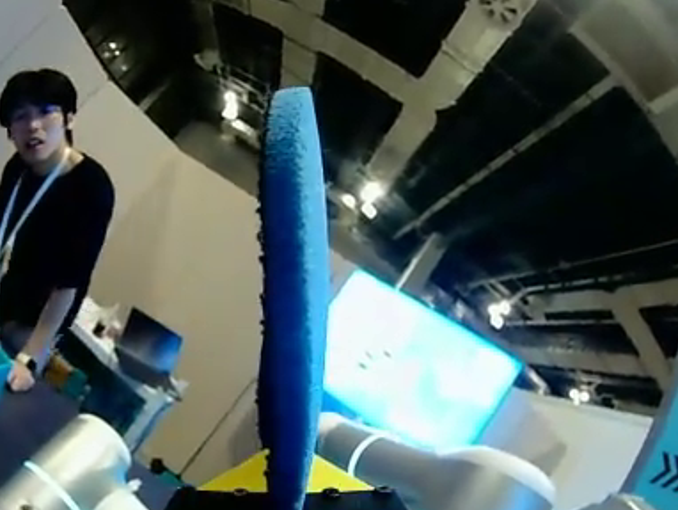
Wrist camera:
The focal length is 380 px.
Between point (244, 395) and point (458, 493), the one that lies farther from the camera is point (244, 395).
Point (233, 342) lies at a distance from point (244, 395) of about 1.1 feet.
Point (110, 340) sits 5.1 feet from the camera.
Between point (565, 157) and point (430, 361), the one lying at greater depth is point (565, 157).
